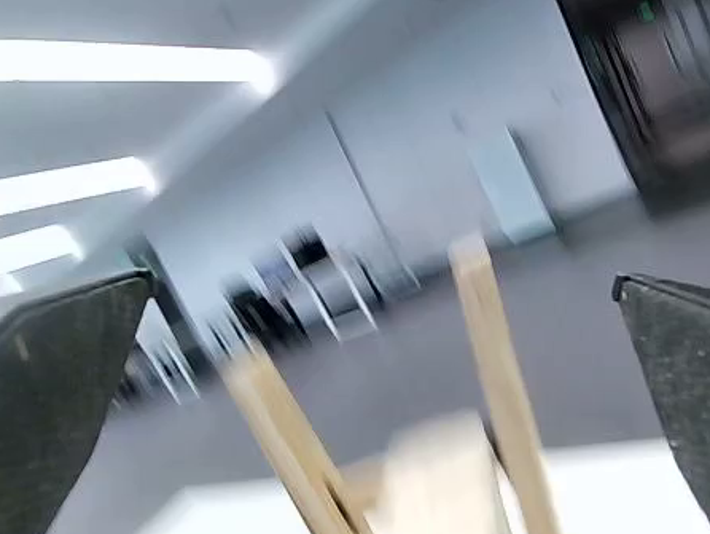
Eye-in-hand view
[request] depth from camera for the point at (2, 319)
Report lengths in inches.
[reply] The point at (2, 319) sits about 2.5 inches away.
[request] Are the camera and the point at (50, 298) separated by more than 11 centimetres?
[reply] No
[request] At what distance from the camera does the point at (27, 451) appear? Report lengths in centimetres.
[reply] About 6.6 centimetres.
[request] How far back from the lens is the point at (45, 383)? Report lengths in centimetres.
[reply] The point at (45, 383) sits about 6.9 centimetres away.
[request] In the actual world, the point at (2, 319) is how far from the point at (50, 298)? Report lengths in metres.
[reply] Around 0.007 metres.
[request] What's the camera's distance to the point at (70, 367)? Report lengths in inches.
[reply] Estimated at 2.9 inches.
